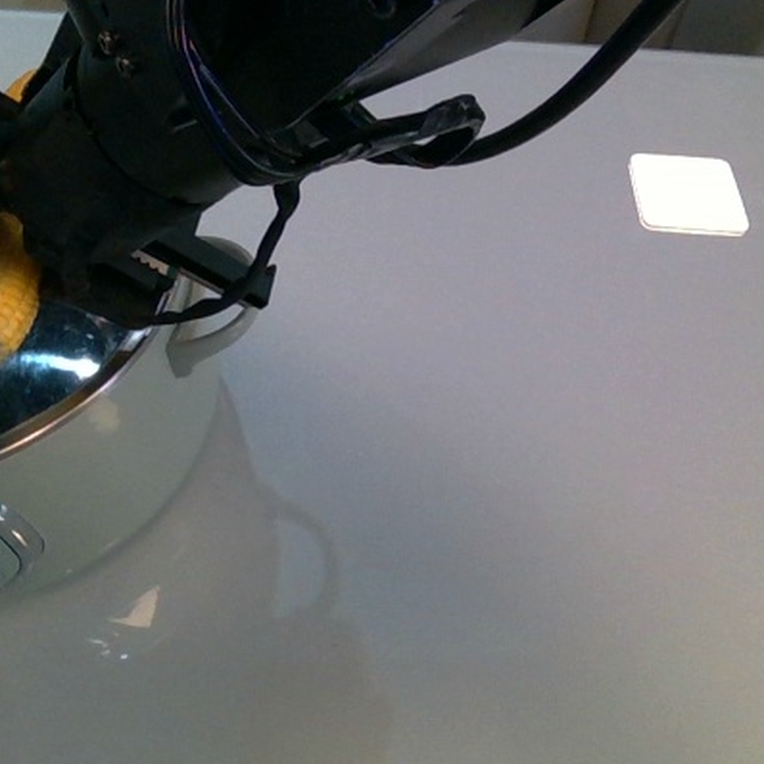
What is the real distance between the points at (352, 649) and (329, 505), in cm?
9.3
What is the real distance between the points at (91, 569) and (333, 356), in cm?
19.7
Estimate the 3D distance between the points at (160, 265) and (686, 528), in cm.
34.7
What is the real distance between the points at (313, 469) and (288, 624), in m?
0.10
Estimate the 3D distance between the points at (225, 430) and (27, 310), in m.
0.17
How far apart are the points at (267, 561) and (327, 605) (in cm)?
4.1
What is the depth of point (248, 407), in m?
0.47
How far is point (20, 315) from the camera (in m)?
0.29
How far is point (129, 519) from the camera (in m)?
0.39
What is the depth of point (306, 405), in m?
0.49
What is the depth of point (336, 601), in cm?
40.4
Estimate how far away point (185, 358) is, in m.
0.36
